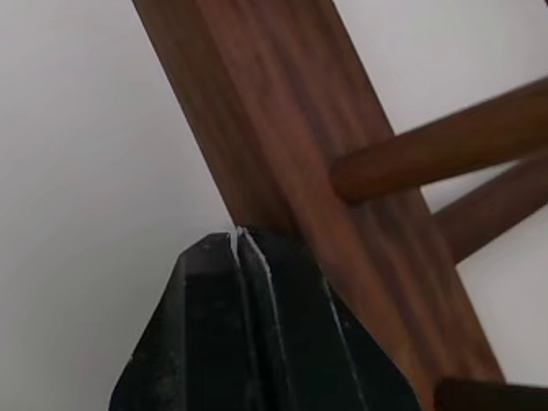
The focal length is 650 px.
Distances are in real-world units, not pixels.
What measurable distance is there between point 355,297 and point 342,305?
0.089ft

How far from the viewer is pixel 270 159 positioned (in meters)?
0.10

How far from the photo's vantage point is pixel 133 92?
0.353 ft

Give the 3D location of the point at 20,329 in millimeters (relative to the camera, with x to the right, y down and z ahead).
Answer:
(-37, 18, 91)

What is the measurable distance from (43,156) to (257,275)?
0.04 meters

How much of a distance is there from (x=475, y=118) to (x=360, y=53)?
0.05 metres

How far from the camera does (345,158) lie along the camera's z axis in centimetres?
10.1

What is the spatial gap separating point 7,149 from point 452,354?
7.9 cm

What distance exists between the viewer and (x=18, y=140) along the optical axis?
0.10 m

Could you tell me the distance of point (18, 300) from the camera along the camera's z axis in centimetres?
9.2

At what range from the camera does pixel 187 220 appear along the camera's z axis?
0.11m

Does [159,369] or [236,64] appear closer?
[159,369]

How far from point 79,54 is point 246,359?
6.2cm

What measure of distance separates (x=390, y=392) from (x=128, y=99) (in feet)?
0.21

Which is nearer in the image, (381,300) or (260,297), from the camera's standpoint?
(260,297)

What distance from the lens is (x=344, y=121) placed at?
0.11 m

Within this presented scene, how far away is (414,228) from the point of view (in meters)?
0.11

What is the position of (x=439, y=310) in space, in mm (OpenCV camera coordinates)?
(27, 17, 112)

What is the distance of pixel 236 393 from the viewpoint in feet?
0.20

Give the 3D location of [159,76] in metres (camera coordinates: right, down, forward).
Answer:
(-0.020, -0.022, 0.110)
